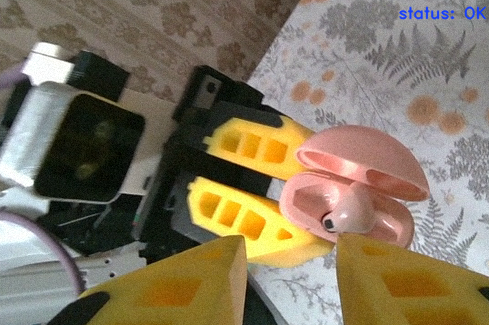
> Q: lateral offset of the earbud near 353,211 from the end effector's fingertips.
From here, 0.021 m right.
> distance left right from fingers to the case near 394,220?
Around 0.036 m right.
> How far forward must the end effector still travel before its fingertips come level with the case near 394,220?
Looks like 0.026 m.
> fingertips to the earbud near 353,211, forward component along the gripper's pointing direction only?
0.024 m from the fingertips.
